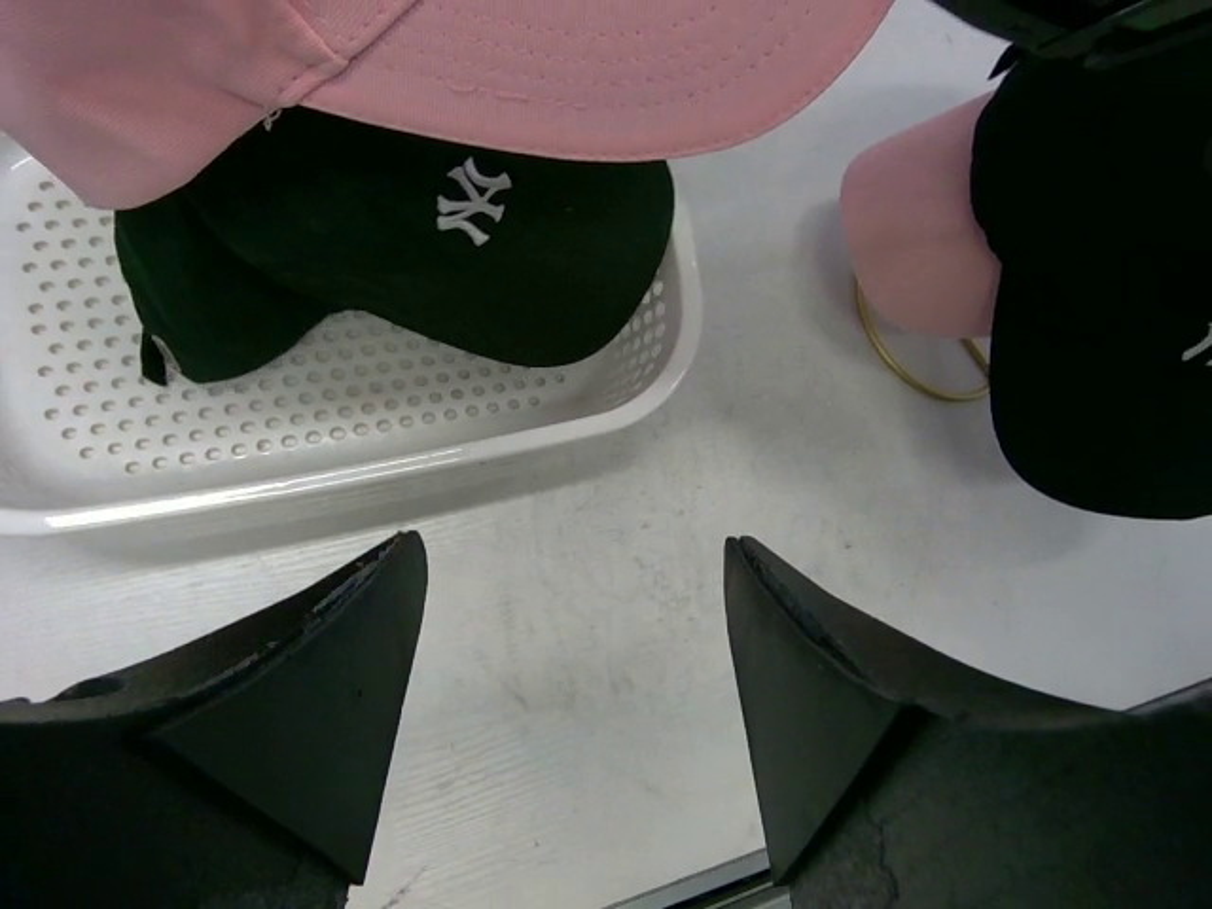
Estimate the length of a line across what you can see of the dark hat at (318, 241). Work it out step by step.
Actual span ≈ 24.5 cm
Opposite edges: (118, 251), (671, 226)
Apparent span = √((671 - 118)² + (251 - 226)²) = 554 px
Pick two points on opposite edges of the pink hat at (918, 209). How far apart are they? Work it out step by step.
Actual span ≈ 11.3 cm
Opposite edges: (913, 128), (926, 332)
Apparent span = √((926 - 913)² + (332 - 128)²) = 204 px
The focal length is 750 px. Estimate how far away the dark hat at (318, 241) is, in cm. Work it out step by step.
Depth = focal length · actual span / apparent span = 750 · 24.5 / 554 = 33.2 cm
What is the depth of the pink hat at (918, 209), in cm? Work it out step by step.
Depth = focal length · actual span / apparent span = 750 · 11.3 / 204 = 41.5 cm
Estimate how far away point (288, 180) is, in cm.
28.9
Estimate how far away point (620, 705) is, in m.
0.408
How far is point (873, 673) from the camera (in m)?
0.081
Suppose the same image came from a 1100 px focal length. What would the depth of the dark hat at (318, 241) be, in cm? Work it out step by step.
Depth = focal length · actual span / apparent span = 1100 · 24.5 / 554 = 48.6 cm
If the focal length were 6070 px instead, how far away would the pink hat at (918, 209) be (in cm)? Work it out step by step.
Depth = focal length · actual span / apparent span = 6070 · 11.3 / 204 = 336.2 cm
